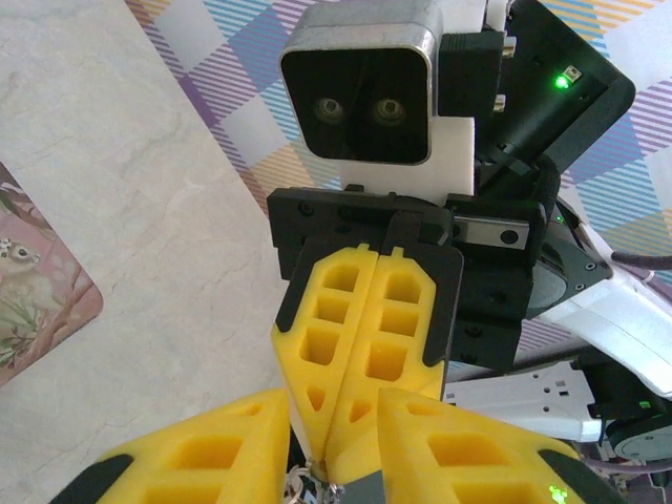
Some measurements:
Question: Which one is farther, camera-wise: the tin at (37, 289) or point (118, 59)?
Answer: point (118, 59)

Question: Work out whether point (200, 88) or point (147, 368) is the more distant one.
Answer: point (200, 88)

Question: Estimate how far from the lens point (583, 172) is.
Answer: 58.6cm

Question: between point (253, 270) and point (459, 247) which is further from camera
Answer: point (253, 270)

Question: Find the distance between point (392, 295) and the camera.
Answer: 12.7cm

Question: How far from point (200, 88) is the tin at (37, 289)?
Answer: 50.4cm

